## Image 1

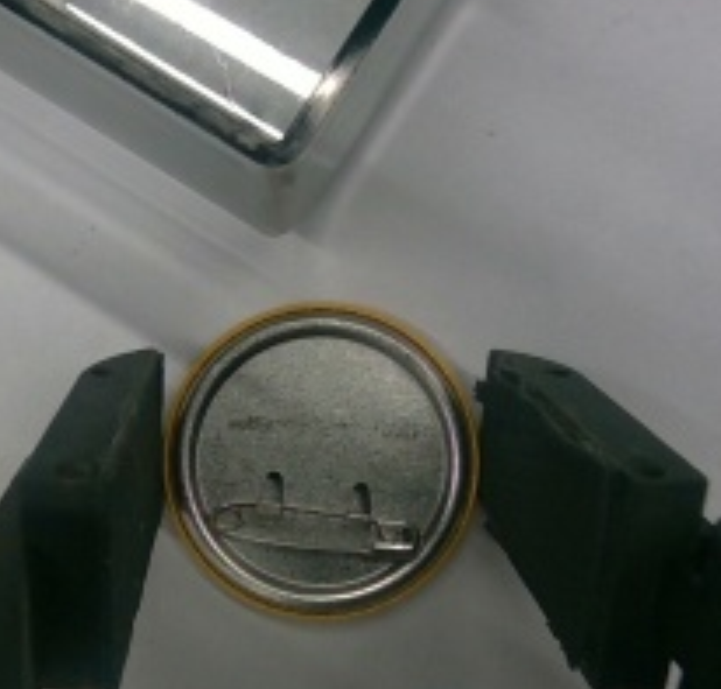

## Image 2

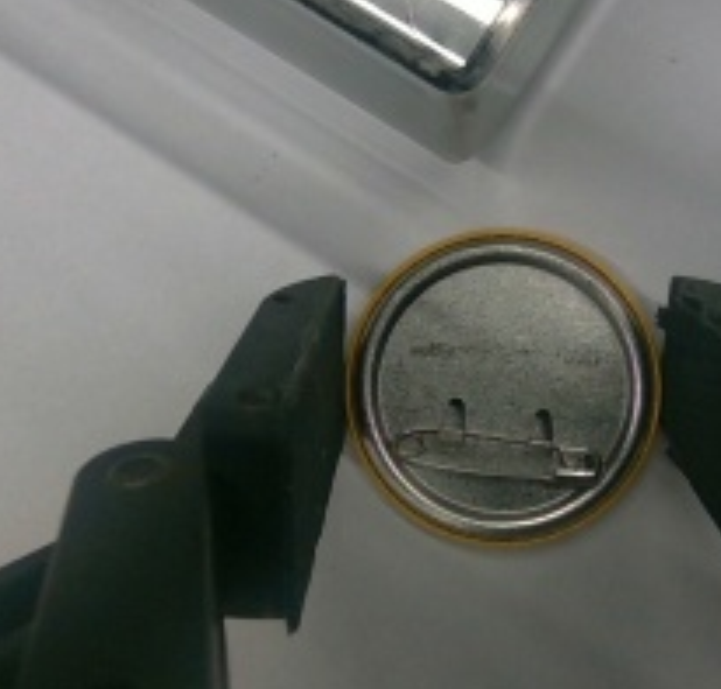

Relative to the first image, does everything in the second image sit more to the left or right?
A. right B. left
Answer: A. right
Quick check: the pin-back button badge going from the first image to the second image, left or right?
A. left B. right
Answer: B. right
